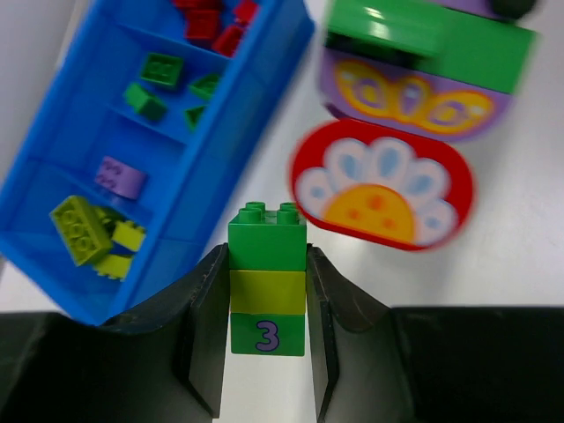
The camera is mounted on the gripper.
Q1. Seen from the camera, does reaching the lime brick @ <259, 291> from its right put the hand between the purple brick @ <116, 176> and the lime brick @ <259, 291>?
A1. no

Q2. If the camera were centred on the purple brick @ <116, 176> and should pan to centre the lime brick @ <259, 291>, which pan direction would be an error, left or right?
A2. left

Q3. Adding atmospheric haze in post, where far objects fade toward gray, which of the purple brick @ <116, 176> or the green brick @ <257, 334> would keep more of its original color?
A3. the green brick

